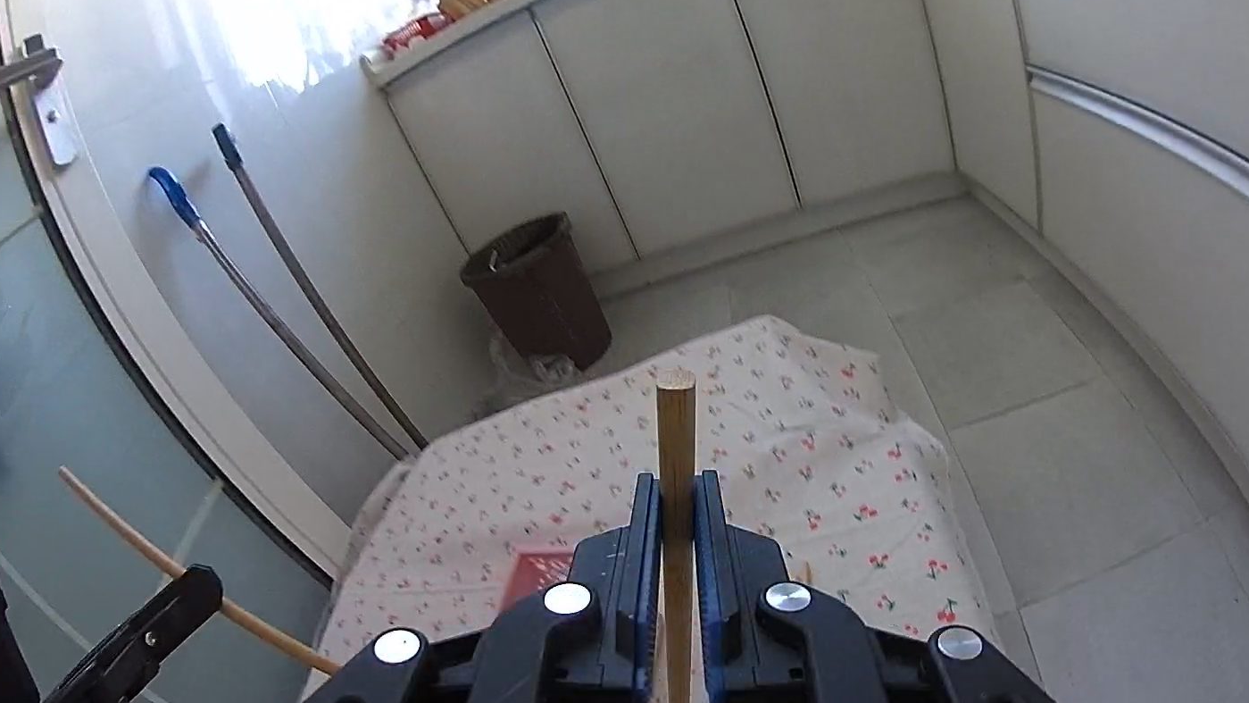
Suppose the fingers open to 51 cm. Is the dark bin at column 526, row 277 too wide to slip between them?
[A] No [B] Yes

A

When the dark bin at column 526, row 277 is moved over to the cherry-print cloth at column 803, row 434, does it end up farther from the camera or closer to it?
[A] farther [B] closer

B

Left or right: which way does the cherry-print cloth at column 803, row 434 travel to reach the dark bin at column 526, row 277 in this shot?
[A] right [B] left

B

